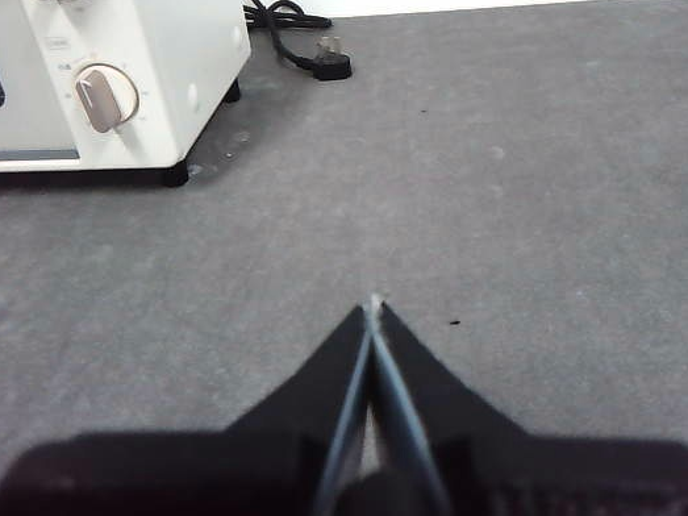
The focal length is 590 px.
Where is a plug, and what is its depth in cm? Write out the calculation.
Position in the image: (332, 66)
Edges: (315, 58), (349, 58)
Apparent size = 349 - 315 = 34 px
True size ≈ 3.3 cm
Distance = focal length · true size / apparent size = 590 · 3.3 / 34 = 57.3 cm
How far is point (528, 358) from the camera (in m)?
0.269
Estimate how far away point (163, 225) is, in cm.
37.2
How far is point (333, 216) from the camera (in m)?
0.371
